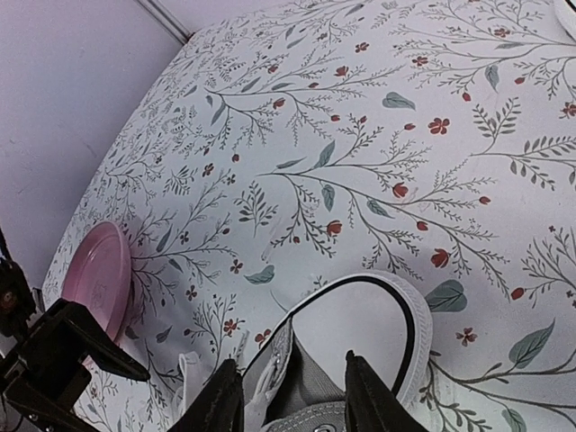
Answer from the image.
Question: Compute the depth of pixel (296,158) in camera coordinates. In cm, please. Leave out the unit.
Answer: 26.3

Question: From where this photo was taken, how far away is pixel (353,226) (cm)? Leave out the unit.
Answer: 20.8

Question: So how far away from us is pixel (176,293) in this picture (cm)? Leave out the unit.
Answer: 27.1

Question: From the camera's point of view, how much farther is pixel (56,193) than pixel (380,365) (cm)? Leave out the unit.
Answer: 44.1

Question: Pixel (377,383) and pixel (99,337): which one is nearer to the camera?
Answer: pixel (377,383)

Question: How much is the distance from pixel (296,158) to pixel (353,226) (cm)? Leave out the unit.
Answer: 8.7

